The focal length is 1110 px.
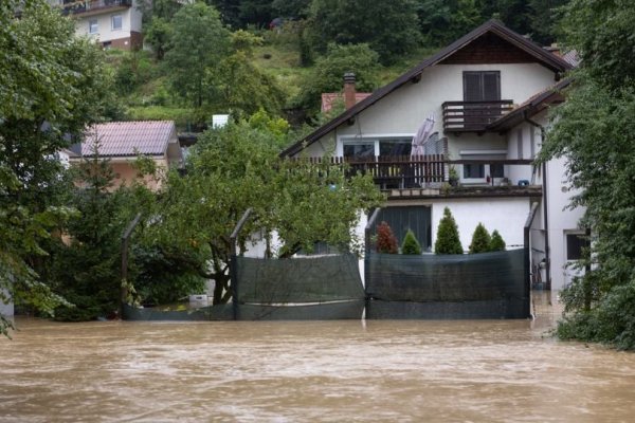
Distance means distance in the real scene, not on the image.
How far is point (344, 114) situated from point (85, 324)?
15.5 metres

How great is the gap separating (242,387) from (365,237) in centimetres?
1025

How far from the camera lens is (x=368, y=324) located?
868 inches

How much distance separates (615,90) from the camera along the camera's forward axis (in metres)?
18.4

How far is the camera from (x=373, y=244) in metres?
26.7

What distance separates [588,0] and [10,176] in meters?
11.3

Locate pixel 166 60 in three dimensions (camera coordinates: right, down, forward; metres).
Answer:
(-10.02, -10.02, 73.81)

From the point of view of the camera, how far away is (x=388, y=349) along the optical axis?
16953mm

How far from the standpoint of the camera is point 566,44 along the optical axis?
778 inches

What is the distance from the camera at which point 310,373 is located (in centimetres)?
1380

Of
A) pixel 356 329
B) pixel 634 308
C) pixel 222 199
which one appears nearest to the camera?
pixel 634 308

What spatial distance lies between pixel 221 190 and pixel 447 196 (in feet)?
33.3

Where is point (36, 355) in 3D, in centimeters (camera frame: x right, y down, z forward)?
(-425, 219, 1681)

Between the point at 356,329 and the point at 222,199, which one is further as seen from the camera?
the point at 222,199

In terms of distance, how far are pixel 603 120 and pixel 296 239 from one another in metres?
9.49

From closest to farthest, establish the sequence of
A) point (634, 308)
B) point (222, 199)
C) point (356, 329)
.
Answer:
point (634, 308)
point (356, 329)
point (222, 199)

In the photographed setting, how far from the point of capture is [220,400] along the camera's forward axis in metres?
11.7

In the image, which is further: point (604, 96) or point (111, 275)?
point (111, 275)

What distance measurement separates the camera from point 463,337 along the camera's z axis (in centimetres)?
1895

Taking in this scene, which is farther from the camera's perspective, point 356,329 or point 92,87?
point 92,87

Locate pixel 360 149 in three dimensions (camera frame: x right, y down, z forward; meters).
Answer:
(1.46, -2.12, 37.97)

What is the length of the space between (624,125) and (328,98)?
3884cm

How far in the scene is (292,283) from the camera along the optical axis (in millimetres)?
22984
